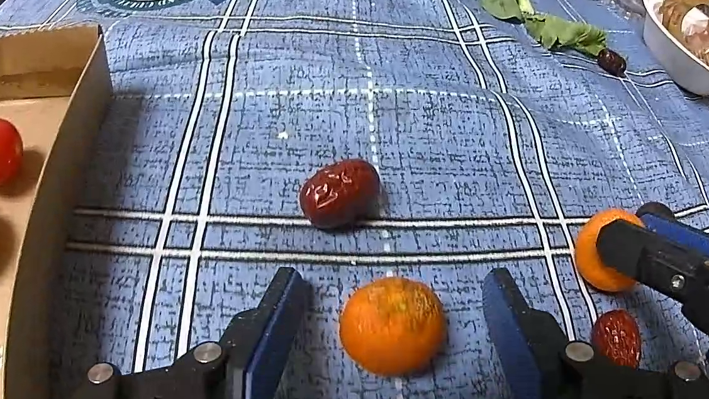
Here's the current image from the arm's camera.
The true width of the red jujube @ [340, 193] is 31 mm.
The red jujube @ [340, 193] and the mandarin @ [393, 335] differ in depth, and the closer of them is the mandarin.
Of the cardboard box @ [75, 104] and the blue plaid tablecloth @ [396, 66], nearest the camera position is the cardboard box.
